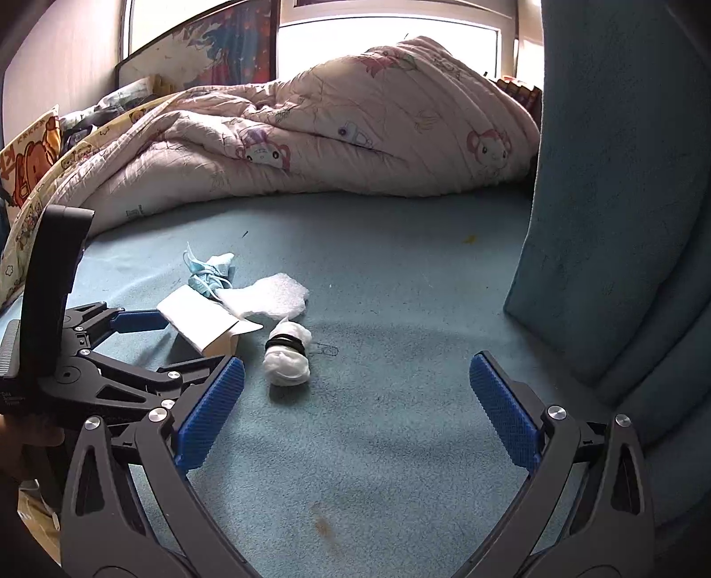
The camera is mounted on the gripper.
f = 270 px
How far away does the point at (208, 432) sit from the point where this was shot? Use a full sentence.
From the viewpoint of this photo, the point at (208, 432) is 73 mm away.
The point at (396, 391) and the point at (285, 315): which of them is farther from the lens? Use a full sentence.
Of the point at (396, 391) and the point at (285, 315), the more remote from the camera is the point at (285, 315).
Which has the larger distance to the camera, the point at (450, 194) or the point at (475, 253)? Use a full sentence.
Between the point at (475, 253) and the point at (450, 194), the one that lies farther from the camera is the point at (450, 194).
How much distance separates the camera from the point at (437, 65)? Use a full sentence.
The camera's distance to the point at (437, 65) comes out to 281 mm.
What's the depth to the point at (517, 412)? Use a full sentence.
The point at (517, 412) is at a depth of 70 mm.
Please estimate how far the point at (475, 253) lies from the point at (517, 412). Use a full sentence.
The direct distance between the point at (475, 253) and the point at (517, 412) works out to 254 mm.
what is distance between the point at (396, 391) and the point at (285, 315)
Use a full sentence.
The straight-line distance between the point at (396, 391) and the point at (285, 315) is 108 mm.
